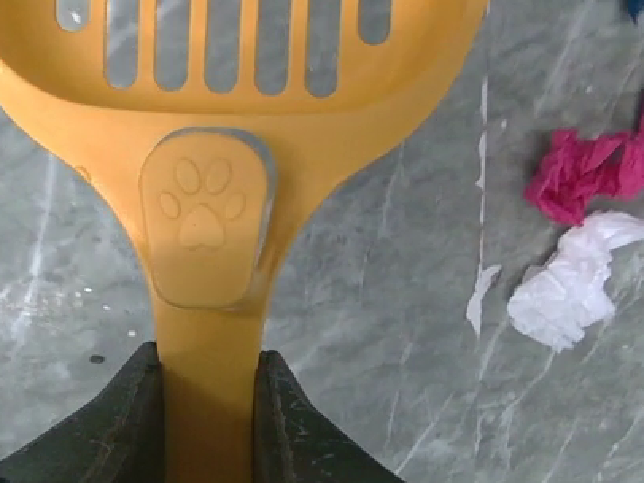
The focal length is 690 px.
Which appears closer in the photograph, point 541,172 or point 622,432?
point 541,172

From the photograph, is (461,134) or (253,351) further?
(461,134)

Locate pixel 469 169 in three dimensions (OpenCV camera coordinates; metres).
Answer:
(0.059, -0.029, 0.290)

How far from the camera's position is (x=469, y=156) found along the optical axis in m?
0.289

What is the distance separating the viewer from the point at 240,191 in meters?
0.118

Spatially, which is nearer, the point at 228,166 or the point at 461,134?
the point at 228,166

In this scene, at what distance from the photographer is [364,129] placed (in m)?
0.130

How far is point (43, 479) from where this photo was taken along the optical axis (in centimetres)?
7.3

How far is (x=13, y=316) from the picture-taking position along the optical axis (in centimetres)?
27.0

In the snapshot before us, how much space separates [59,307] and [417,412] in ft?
0.538

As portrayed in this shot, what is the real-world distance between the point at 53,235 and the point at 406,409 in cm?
17.1

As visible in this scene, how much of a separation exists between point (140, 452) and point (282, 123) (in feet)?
0.208

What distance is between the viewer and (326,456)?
86mm

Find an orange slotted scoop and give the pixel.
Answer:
(197, 67)

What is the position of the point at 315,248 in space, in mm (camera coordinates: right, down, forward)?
(-3, 3, 287)

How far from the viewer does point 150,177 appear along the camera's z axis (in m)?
0.117

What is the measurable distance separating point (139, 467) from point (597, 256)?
235 millimetres

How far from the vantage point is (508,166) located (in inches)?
11.54
